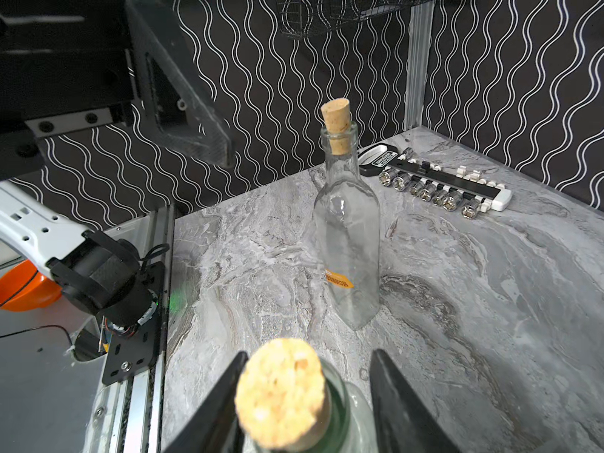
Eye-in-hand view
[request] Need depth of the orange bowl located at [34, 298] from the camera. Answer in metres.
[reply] That's 0.457 metres.
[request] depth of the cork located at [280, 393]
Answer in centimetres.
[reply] It's roughly 6.0 centimetres from the lens.
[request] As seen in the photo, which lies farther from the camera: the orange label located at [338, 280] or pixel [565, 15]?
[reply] Pixel [565, 15] is the more distant one.
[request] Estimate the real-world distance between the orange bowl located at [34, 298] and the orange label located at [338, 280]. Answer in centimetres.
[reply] About 53.3 centimetres apart.
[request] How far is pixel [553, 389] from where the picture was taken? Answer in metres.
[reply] It's roughly 0.262 metres from the lens.
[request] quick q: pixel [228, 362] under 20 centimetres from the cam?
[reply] No
